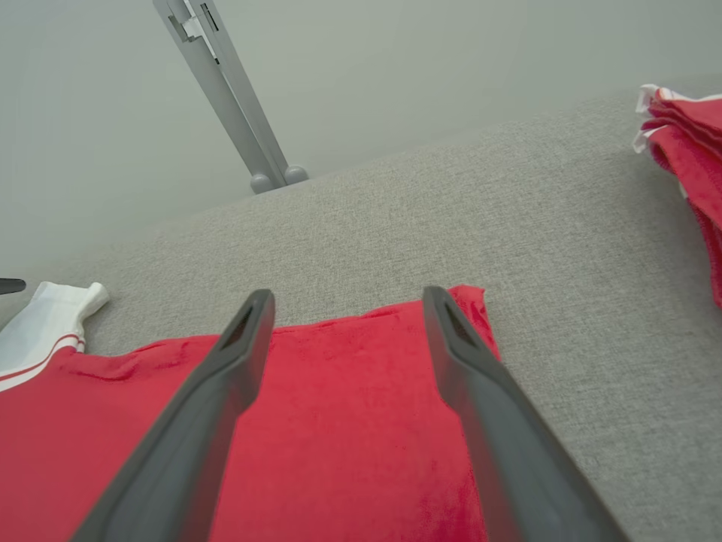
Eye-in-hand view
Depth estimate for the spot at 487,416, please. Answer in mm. 71 millimetres
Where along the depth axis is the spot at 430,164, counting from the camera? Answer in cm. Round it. 32 centimetres
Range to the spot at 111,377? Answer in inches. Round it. 9 inches
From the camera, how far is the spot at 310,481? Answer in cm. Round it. 15 centimetres
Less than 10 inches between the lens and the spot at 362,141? no
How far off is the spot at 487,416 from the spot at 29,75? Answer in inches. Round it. 31 inches
